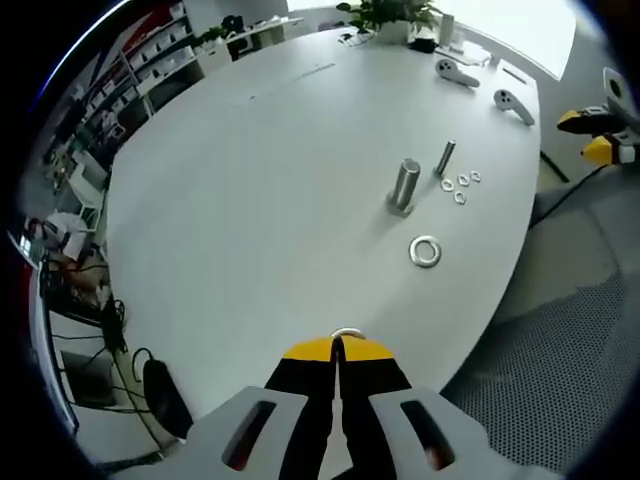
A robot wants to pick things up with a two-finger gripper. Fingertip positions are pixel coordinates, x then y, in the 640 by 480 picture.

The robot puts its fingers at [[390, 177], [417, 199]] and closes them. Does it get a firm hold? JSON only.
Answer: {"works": true}

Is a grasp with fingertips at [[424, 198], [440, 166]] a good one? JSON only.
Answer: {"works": false, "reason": "slips"}

